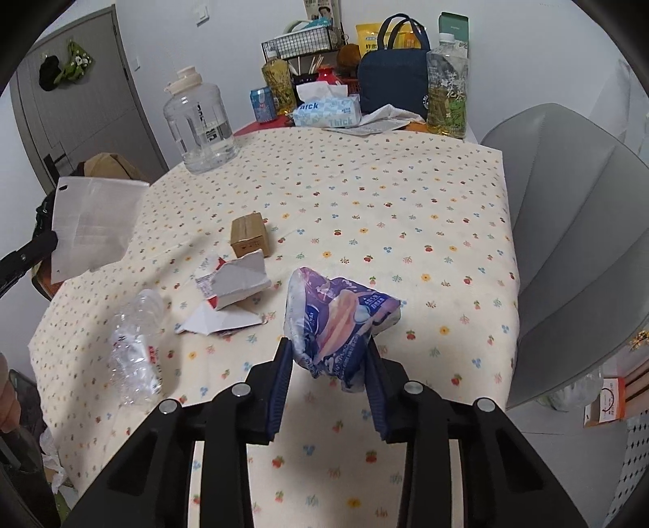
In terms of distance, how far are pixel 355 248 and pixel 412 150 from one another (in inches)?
9.89

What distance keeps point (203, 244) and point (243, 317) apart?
0.134 meters

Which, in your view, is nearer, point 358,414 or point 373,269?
point 358,414

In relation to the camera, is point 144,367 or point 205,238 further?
point 205,238

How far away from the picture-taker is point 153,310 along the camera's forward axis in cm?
18.3

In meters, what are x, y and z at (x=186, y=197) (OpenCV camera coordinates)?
(-0.239, -0.140, 0.368)

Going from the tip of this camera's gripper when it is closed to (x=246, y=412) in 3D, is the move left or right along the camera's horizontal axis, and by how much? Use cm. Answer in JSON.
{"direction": "left", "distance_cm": 2.6}

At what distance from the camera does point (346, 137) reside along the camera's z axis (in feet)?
1.352

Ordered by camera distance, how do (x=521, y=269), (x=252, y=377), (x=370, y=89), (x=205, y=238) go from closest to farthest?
(x=252, y=377), (x=205, y=238), (x=521, y=269), (x=370, y=89)

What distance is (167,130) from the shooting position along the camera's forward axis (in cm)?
118.9

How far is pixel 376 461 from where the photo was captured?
4.60 inches

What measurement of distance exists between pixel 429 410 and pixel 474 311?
0.136 meters

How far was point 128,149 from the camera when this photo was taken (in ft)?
3.746

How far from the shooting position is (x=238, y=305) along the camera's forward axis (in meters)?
0.204

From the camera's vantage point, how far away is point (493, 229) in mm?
223

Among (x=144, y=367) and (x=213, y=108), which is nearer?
(x=144, y=367)

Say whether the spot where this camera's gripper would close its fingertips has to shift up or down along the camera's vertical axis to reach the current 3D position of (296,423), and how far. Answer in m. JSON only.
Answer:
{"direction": "down", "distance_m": 0.055}

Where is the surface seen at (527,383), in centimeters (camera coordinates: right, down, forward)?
(37.0, 19.1, 31.2)

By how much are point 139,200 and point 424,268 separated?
10.13 inches

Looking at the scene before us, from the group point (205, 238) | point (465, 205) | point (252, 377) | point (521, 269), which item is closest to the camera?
point (252, 377)

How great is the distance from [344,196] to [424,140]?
0.232m

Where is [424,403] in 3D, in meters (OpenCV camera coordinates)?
(0.032, 0.039, 0.068)

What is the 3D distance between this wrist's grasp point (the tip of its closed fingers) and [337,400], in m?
0.045

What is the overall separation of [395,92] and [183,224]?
1.689ft

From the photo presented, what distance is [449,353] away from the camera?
0.152 m

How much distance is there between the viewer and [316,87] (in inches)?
16.73

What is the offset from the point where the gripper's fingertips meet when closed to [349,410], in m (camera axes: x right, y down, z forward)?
(0.015, 0.046, 0.011)
